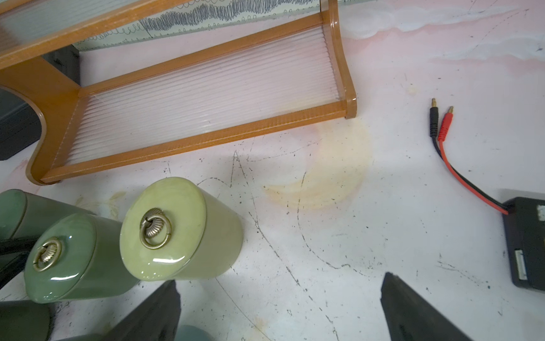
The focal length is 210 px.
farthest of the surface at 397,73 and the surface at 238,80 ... the surface at 238,80
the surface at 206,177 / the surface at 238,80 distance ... 6 inches
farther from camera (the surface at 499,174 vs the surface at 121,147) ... the surface at 121,147
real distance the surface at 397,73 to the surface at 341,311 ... 11 inches
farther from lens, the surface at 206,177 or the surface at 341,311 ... the surface at 206,177
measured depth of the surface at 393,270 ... 8 inches
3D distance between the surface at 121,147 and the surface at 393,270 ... 16 inches
